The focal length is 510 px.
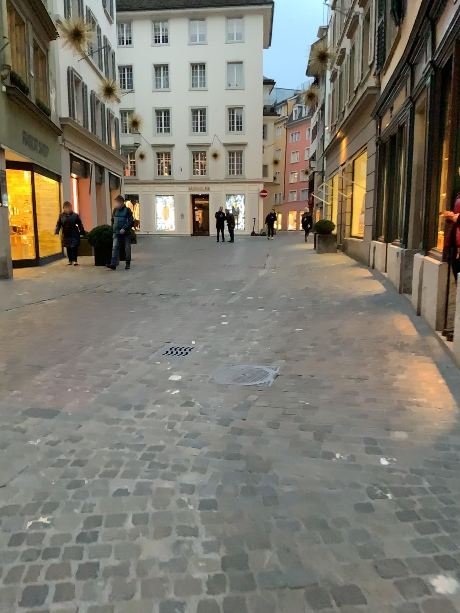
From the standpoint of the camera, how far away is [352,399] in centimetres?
337

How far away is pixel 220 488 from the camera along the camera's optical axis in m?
2.33

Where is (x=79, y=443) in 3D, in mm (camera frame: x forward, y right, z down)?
(2832, -835, 798)

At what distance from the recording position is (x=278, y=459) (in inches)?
102

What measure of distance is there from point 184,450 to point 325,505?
33.6 inches

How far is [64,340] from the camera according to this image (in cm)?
497

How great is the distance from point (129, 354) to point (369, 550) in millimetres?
3027

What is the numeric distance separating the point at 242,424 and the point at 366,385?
1.09 metres

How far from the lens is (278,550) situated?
1.90 metres

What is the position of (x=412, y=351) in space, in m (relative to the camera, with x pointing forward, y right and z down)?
(4.43, 1.60, 0.46)

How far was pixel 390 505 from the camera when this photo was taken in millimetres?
2148

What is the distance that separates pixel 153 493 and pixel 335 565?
875 millimetres

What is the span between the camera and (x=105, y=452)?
8.89 feet

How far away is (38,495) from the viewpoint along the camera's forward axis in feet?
7.60

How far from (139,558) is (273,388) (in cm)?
191

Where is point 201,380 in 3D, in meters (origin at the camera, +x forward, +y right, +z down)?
(3.83, -0.21, 0.61)

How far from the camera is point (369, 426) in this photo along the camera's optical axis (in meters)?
2.95

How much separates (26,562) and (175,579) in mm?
571
